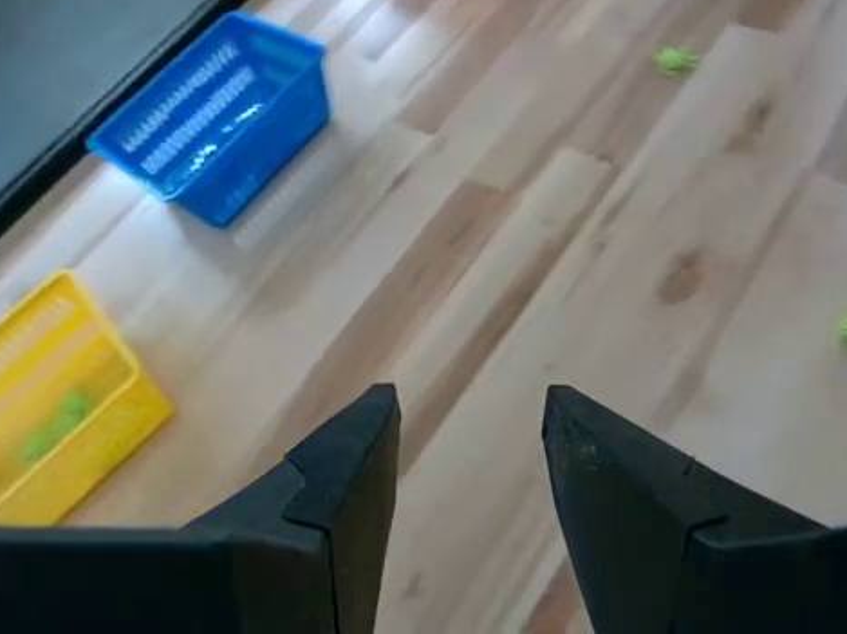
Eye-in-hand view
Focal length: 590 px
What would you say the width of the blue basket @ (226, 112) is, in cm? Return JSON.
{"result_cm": 16}
